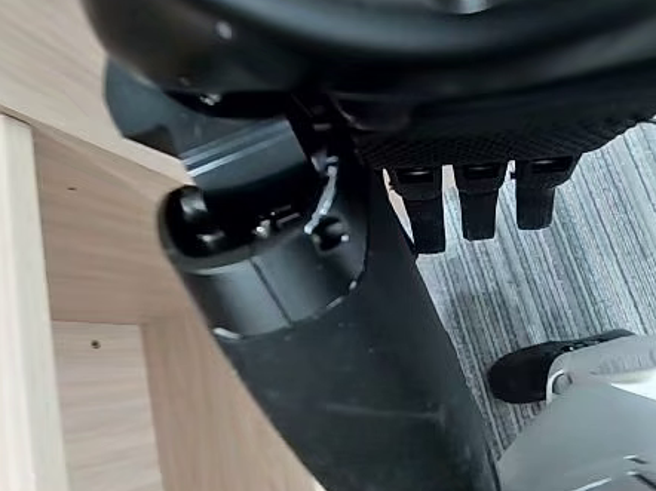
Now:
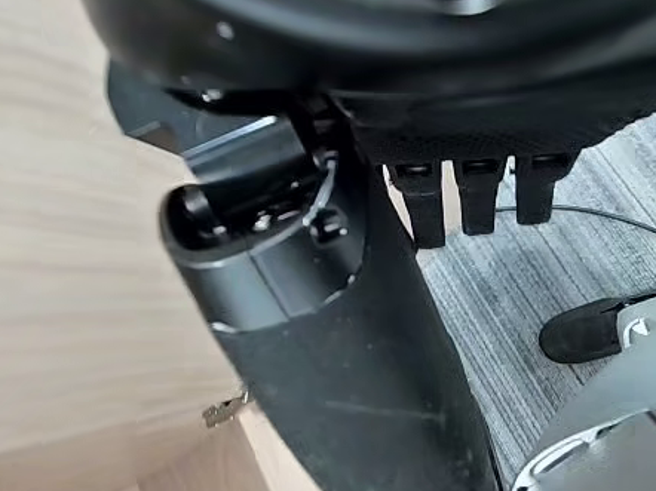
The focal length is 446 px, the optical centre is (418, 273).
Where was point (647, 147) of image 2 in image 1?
out of view
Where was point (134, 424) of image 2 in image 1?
hidden
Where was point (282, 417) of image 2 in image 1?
on the gripper
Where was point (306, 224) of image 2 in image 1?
moved
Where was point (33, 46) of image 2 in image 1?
out of view
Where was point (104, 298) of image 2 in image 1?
out of view
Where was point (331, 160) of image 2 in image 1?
on the gripper
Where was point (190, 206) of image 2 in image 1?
on the gripper
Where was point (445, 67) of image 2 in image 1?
on the gripper
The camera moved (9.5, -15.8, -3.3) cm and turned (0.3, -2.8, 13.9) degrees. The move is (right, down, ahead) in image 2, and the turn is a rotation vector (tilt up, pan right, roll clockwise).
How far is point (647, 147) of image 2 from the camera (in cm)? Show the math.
In image 1: out of view, so can't triangulate
Depth by eye ≈ 57.8 cm
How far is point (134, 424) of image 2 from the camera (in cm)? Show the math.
In image 1: hidden, so can't triangulate
Depth by eye ≈ 41.6 cm
